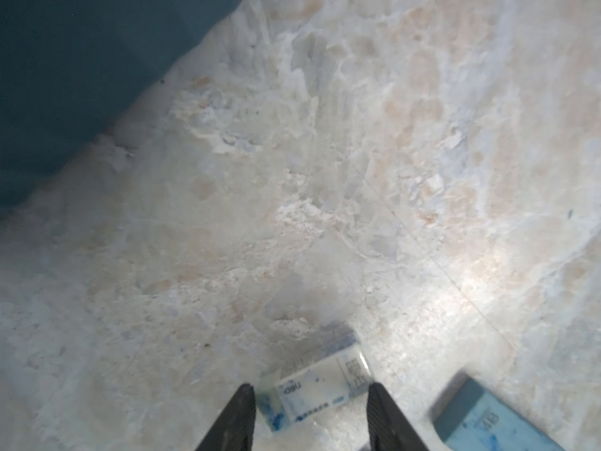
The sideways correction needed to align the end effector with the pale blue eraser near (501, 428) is 2.8 in right.
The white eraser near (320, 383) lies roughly 0.2 in from the fingertips.
